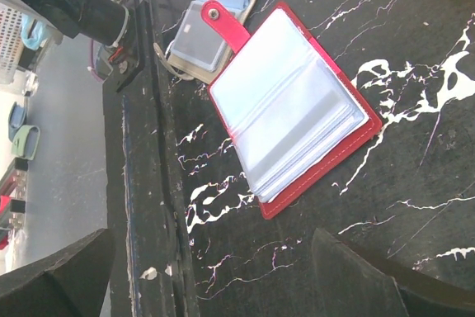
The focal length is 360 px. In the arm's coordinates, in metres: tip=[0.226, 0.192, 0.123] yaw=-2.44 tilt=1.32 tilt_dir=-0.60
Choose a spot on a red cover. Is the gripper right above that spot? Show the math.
Red cover: pixel (225, 25)
Where the gripper would land: (341, 260)
Gap right in the image ≈ -0.071 m
Gap up in the image ≈ 0.218 m
Image right, in the arm's axes = (cos(yaw), sin(yaw)) = (cos(-2.44), sin(-2.44)) = (-0.764, -0.645)
Image up, in the arm's axes = (-sin(yaw), cos(yaw)) = (0.645, -0.764)
Move = gap right × image right + gap up × image up = -0.071 × (-0.764, -0.645) + 0.218 × (0.645, -0.764) = (0.195, -0.121) m
Goal = tip + move = (0.226, 0.192) + (0.195, -0.121) = (0.421, 0.071) m
Length of the move = √(0.195² + (-0.121)²) = 0.229 m
Lined up (within 0.02 m)? 0.229 ≥ 0.02, so no
